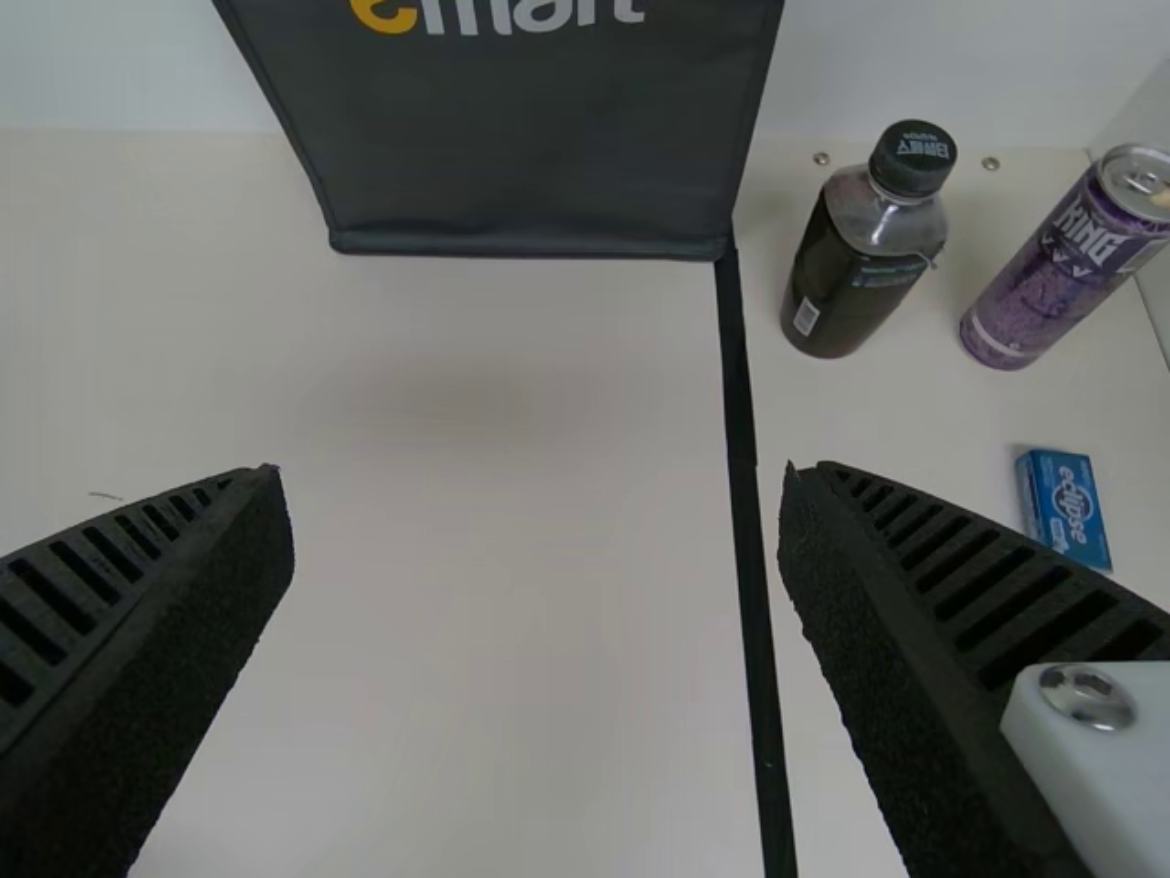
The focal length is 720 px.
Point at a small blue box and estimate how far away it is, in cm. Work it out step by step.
Location: (1057, 485)
Endpoints: (1027, 519), (1098, 505)
Size in pixels = √((1098 - 1027)² + (519 - 505)²) = 72 px
Physical size ≈ 4.4 cm
Depth = focal length × physical size / size in pixels = 720 × 4.4 / 72 = 44.0 cm
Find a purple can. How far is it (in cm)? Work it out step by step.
Location: (1106, 227)
Endpoints: (1041, 225), (1109, 292)
Size in pixels = √((1109 - 1041)² + (292 - 225)²) = 95 px
Physical size ≈ 5.5 cm
Depth = focal length × physical size / size in pixels = 720 × 5.5 / 95 = 41.7 cm
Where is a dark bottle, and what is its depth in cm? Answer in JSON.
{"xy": [874, 233], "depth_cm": 39.6}
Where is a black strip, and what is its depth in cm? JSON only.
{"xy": [733, 337], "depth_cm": 51.5}
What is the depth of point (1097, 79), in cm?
54.8
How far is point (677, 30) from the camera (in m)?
0.380
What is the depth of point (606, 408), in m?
0.489
